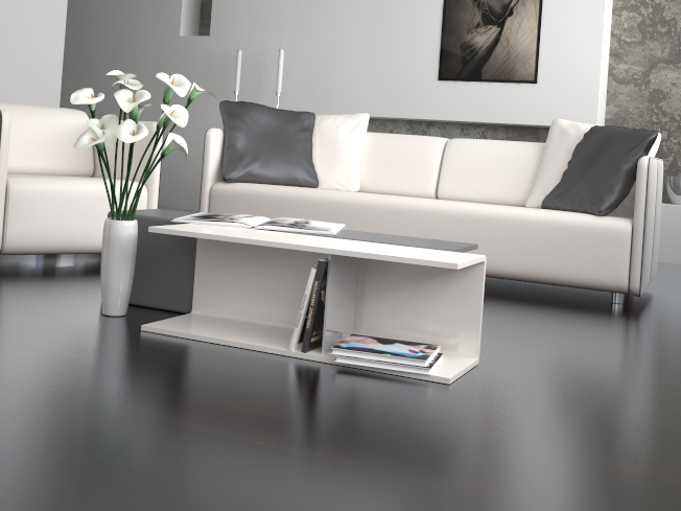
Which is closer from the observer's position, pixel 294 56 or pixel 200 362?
pixel 200 362

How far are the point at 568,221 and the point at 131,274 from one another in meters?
2.03

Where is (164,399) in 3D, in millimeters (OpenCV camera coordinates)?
(-396, 320, 2118)

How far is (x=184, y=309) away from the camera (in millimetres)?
3137

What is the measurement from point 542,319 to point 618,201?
2.77 feet

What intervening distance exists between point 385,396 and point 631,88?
487cm

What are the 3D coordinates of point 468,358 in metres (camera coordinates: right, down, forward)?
(0.37, 0.29, 2.70)

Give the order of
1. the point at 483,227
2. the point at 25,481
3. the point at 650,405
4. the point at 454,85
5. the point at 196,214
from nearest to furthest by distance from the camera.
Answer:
the point at 25,481, the point at 650,405, the point at 196,214, the point at 483,227, the point at 454,85

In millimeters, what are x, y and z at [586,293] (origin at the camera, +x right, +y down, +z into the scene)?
(1161, 172, 4417)

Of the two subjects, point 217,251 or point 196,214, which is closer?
point 217,251

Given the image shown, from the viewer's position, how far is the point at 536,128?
6.79m

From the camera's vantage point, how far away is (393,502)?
5.31 feet

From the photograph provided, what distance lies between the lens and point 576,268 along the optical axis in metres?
4.10

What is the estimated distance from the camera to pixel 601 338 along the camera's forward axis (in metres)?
3.28

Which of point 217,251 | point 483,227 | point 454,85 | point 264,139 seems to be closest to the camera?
point 217,251

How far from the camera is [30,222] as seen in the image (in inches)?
151

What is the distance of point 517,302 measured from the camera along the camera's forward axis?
3960mm

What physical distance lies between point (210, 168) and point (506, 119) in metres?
2.65

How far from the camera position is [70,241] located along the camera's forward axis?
3.97 meters

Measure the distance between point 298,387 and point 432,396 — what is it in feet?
1.09

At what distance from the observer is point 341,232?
10.1ft

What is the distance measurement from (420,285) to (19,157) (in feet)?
7.98
